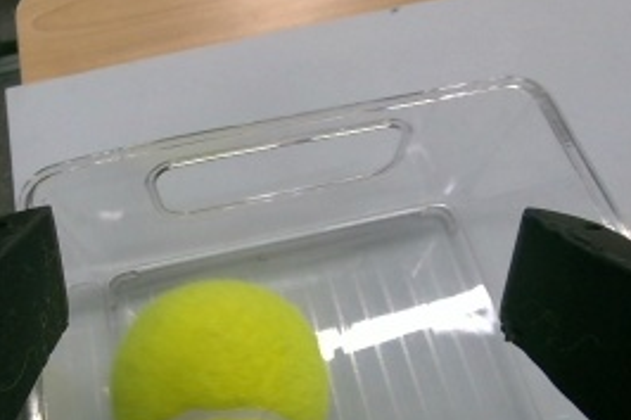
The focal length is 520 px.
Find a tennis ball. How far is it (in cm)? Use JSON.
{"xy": [221, 390], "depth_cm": 13.9}
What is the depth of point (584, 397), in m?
0.08
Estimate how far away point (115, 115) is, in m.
0.25
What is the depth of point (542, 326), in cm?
8.8
